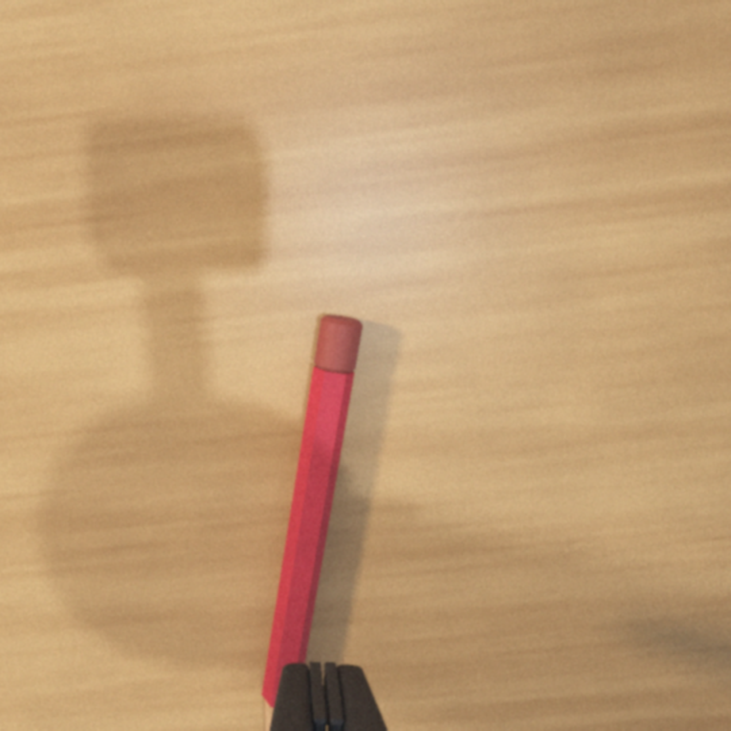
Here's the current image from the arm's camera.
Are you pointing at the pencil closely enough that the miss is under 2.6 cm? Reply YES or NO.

YES

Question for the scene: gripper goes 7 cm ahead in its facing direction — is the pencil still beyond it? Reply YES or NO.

NO

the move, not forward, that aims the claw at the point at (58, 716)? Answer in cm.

Left: 7.1 cm, down: 5.8 cm

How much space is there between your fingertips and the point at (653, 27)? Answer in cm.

15.6 cm

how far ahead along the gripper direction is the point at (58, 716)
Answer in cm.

6.5 cm

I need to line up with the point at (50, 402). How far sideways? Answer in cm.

Left: 6.6 cm

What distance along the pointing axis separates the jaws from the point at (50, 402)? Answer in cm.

6.1 cm

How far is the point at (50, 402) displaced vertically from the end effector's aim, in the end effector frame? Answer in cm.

Up: 3.5 cm

